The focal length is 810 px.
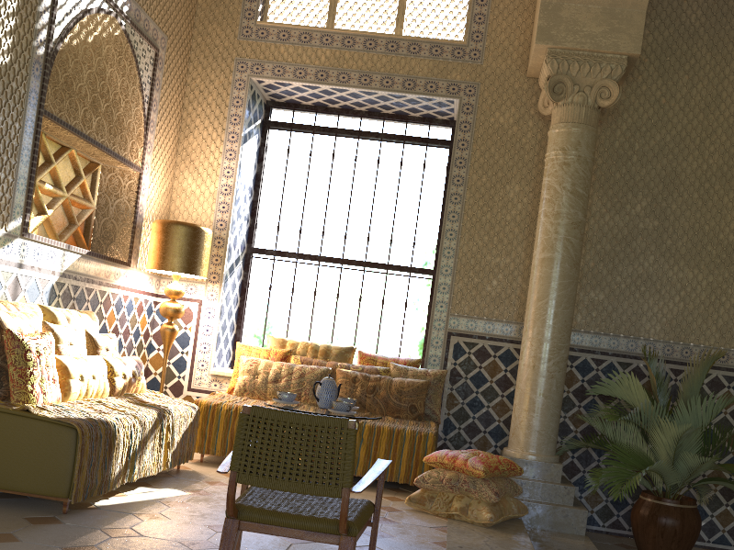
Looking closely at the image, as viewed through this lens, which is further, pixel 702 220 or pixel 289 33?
pixel 289 33

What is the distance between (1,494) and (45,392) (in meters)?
0.94

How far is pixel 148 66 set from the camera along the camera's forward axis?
1001cm

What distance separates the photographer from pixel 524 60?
1082 cm

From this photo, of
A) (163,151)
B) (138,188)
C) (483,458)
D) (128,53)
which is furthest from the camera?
(163,151)

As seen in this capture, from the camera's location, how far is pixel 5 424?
623 cm

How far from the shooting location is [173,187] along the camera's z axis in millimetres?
11135

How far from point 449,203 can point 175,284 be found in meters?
3.64

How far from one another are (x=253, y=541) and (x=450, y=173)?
607 centimetres

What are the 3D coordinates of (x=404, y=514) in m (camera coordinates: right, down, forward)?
(0.37, 2.37, 7.87)

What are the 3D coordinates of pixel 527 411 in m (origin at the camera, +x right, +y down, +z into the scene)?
(1.90, 1.61, 9.45)

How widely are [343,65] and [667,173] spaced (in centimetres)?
444

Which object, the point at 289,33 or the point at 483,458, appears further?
the point at 289,33

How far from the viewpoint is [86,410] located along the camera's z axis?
269 inches

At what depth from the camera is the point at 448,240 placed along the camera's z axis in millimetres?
10664

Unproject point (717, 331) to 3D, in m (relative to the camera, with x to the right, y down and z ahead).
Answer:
(4.43, 0.71, 10.17)

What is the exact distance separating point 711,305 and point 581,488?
112 inches

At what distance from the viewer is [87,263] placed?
350 inches

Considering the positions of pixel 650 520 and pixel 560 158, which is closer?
pixel 650 520

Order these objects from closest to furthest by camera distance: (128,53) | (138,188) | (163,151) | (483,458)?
(483,458) < (128,53) < (138,188) < (163,151)

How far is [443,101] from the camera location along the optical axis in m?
11.0

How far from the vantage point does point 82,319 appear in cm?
834

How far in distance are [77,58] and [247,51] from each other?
129 inches
